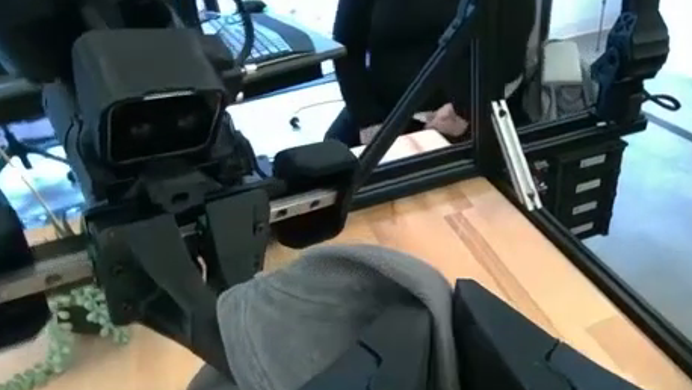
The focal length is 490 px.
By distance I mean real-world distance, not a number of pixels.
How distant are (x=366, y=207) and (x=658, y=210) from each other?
138.7 centimetres

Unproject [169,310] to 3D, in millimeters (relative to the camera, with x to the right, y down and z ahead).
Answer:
(-75, 50, 217)

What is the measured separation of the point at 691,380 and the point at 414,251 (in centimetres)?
30.5

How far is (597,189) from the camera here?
2.419ft

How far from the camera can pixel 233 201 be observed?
237mm

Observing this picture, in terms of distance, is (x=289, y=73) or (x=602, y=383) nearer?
(x=602, y=383)

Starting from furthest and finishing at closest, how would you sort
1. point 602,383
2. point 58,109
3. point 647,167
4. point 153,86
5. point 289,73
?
point 647,167, point 289,73, point 58,109, point 153,86, point 602,383

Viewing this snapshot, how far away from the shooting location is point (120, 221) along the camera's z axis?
0.218m

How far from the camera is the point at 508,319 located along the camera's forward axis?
3.06 inches

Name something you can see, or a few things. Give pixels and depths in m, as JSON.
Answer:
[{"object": "person", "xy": [426, 14], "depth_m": 1.008}]

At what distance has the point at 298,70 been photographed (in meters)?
1.038

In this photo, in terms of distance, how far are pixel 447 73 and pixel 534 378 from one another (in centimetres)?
59.6

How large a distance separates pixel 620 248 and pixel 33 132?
300.6 cm

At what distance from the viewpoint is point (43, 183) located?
2.729m

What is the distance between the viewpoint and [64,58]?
0.820ft

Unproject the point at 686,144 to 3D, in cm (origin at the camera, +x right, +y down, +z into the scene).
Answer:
(142.1, -21.4, 189.7)

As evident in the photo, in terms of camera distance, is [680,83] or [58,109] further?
[680,83]

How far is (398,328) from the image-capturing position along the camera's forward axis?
0.076 m
